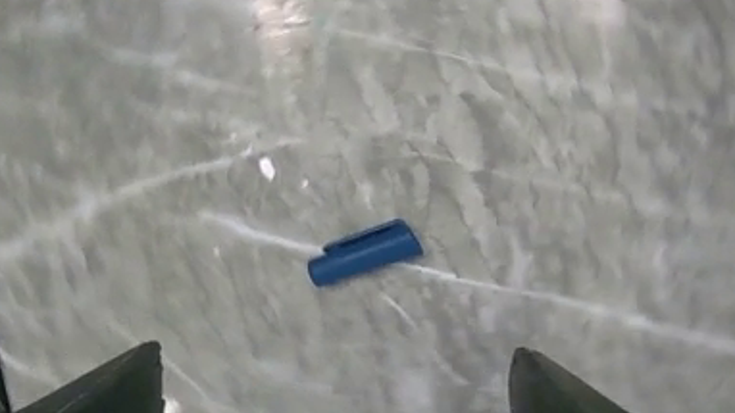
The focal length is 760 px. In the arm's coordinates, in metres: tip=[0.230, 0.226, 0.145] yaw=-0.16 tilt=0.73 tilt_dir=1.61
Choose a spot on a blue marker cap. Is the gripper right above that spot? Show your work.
Blue marker cap: at (385, 244)
Going straight down, the gripper lands at: (412, 267)
Error right in the image ≈ -0.009 m
Error up in the image ≈ 0.009 m
Image right, in the arm's axes = (cos(yaw), sin(yaw)) = (cos(-0.16), sin(-0.16)) = (0.987, -0.159)
Image up, in the arm's axes = (-sin(yaw), cos(yaw)) = (0.159, 0.987)
Move = error right × image right + error up × image up = -0.009 × (0.987, -0.159) + 0.009 × (0.159, 0.987) = (-0.007, 0.010) m
Goal = tip + move = (0.230, 0.226) + (-0.007, 0.010) = (0.223, 0.236) m
Length of the move = √((-0.007)² + 0.010²) = 0.012 m
Lined up (within 0.02 m)? 0.012 < 0.02, so yes
